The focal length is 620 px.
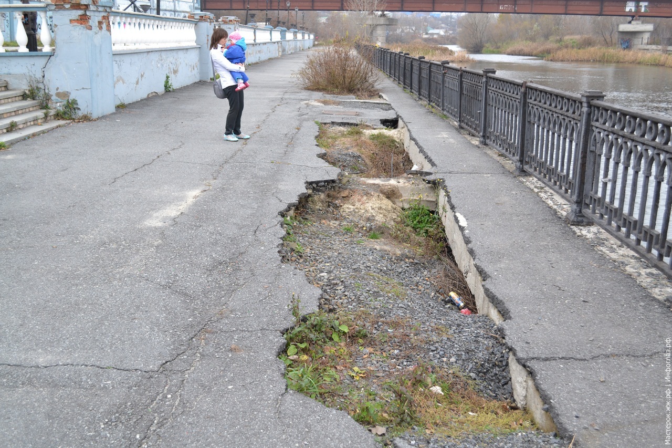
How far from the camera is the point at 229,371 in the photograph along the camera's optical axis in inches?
122

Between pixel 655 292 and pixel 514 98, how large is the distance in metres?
4.06

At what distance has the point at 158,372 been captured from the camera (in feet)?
10.0

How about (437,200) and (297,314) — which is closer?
(297,314)

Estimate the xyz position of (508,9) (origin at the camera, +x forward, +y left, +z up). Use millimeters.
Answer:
(52219, -14601, 18179)

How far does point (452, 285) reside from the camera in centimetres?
512

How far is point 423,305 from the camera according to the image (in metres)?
4.50

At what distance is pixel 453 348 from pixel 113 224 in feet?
10.4

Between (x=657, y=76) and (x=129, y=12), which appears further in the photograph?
(x=657, y=76)

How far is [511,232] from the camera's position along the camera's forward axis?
528 centimetres

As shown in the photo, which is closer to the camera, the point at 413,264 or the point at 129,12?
the point at 413,264

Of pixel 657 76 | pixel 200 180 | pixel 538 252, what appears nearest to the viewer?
pixel 538 252

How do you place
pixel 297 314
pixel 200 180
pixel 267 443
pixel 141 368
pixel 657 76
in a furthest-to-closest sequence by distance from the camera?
1. pixel 657 76
2. pixel 200 180
3. pixel 297 314
4. pixel 141 368
5. pixel 267 443

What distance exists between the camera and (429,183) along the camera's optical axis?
7.27m

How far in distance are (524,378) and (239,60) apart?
7.40m

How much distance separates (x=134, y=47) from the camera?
13.0m

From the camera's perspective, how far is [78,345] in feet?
10.7

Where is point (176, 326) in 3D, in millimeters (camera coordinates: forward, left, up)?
(3543, 918, -588)

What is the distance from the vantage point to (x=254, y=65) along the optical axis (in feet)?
99.2

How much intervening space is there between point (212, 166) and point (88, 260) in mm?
3299

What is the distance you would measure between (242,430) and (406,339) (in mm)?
1454

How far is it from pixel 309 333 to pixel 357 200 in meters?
3.67

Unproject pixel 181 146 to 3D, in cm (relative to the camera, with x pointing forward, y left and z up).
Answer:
(888, 222, 112)
